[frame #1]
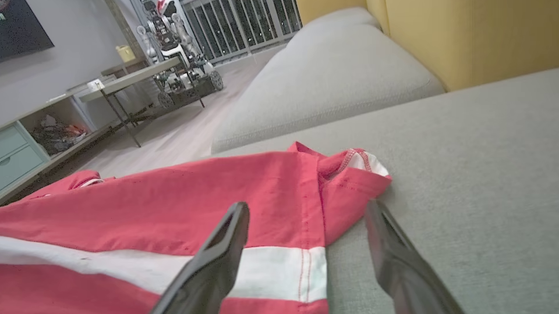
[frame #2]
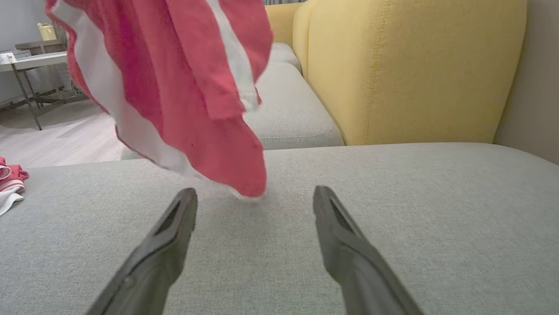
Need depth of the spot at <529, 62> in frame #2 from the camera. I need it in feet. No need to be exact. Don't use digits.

two feet

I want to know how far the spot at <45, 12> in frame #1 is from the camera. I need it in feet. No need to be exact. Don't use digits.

eight feet

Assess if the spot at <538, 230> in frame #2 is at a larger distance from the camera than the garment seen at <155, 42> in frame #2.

yes

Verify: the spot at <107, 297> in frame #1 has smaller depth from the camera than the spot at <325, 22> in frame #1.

yes

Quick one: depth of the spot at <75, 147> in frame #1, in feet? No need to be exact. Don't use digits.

eight feet

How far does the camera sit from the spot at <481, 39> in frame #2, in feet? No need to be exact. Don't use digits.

two feet

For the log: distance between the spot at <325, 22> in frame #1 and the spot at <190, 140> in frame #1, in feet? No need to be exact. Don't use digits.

four feet

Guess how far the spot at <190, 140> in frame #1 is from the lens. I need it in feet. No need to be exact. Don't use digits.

six feet

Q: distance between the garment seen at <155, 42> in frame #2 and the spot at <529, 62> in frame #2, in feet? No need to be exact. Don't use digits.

two feet

